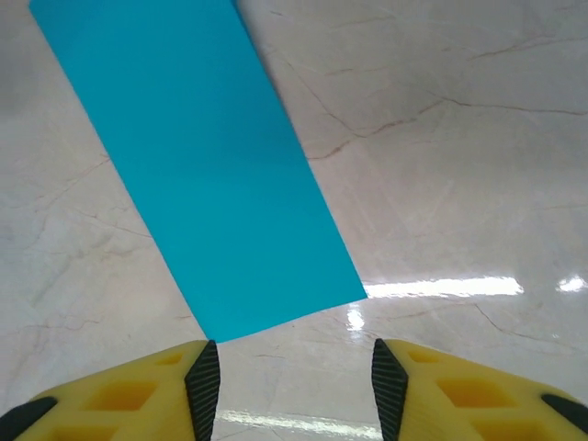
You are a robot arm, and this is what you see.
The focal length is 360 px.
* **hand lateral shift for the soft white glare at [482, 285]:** 3.1 inches right.
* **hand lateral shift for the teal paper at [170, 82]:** 2.3 inches left.
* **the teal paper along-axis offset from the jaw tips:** 4.6 inches.
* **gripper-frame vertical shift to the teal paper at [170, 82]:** 2.2 inches up.
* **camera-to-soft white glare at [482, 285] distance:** 6.0 inches.
